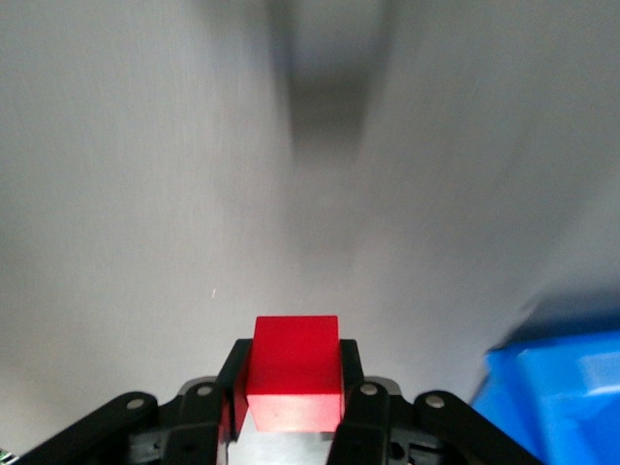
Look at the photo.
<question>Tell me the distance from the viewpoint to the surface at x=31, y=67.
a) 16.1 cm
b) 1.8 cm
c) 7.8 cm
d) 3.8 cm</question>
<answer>a)</answer>
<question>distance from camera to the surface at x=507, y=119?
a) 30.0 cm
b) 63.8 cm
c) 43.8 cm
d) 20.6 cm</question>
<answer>d)</answer>
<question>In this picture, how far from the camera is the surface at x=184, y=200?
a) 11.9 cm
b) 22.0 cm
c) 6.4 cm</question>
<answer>b)</answer>
